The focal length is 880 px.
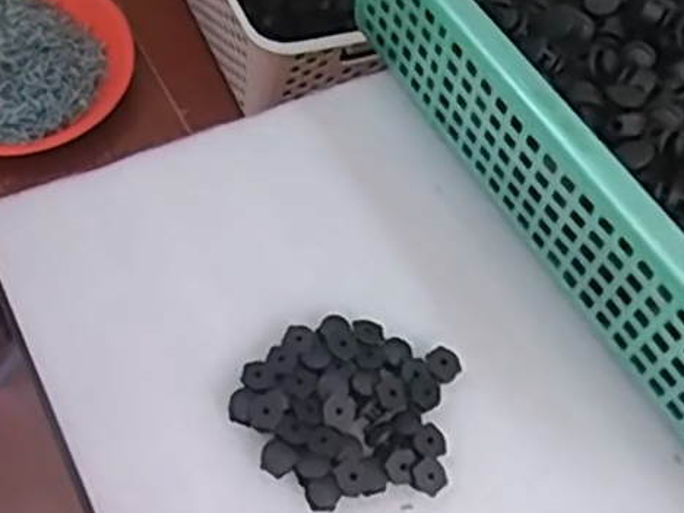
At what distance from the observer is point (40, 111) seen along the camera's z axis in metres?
0.65

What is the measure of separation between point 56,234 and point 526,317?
210mm

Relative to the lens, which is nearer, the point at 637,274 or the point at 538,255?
the point at 637,274

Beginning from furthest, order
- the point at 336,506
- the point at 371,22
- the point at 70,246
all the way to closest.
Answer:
the point at 371,22, the point at 70,246, the point at 336,506

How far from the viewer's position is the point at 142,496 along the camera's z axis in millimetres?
344

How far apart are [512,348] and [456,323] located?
0.96 inches

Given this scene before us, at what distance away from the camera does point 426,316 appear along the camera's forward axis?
1.303 feet

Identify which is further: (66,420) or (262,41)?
(262,41)

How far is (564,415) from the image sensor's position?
0.38m

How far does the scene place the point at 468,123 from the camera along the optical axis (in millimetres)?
420

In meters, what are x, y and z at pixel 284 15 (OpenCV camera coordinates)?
(-0.048, -0.198, 0.722)

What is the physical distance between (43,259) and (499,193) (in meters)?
0.21

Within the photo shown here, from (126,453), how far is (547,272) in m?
0.20

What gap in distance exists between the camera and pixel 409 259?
1.351 feet

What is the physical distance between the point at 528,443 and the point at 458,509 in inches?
1.59

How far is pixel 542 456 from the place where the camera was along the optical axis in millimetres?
374

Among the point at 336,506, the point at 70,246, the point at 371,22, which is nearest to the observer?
the point at 336,506

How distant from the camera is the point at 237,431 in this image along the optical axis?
0.36 m

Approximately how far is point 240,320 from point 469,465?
108 mm

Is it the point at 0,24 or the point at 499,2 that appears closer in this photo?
the point at 499,2

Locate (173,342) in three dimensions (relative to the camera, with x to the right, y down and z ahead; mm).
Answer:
(-72, 37, 374)

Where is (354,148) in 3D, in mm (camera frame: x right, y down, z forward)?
(5, -53, 437)

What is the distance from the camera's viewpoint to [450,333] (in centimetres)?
39.5
